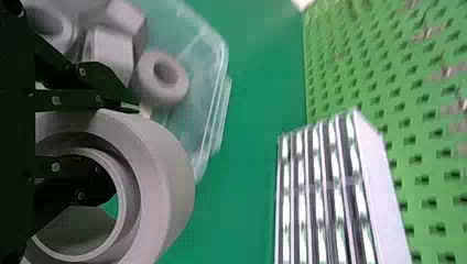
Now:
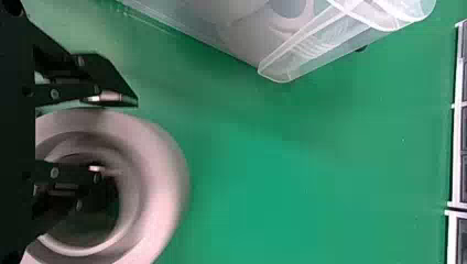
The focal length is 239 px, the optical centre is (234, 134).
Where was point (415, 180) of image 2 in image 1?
[247, 254]
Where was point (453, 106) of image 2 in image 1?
[275, 195]
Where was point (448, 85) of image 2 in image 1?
[272, 180]
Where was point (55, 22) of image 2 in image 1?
out of view
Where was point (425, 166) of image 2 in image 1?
[255, 242]
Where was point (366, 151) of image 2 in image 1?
[208, 237]
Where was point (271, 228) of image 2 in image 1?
out of view
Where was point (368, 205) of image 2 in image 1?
out of view
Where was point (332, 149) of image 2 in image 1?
[180, 239]
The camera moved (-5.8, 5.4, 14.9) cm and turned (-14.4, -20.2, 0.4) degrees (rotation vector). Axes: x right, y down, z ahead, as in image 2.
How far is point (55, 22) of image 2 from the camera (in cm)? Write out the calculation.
In image 1: out of view, so can't triangulate
Estimated depth ≈ 19.4 cm
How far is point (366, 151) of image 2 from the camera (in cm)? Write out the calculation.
In image 1: (208, 237)
Lens distortion: small
Corrected for the turn = (208, 237) rotated by (14.4, 20.2, -0.4) degrees = (293, 172)
Parallax in x = 293 − 366 = -73 px
Pixels from centre = 293 − 234 = 59 px
Depth = (focal length × move right − pixels from centre × move ahead) / parallax = (239 × (-5.8) − 59 × 14.9) / (-73) = (-1386.2 − 879.1) / (-73) = -2265.3 / (-73) = 31.0 cm
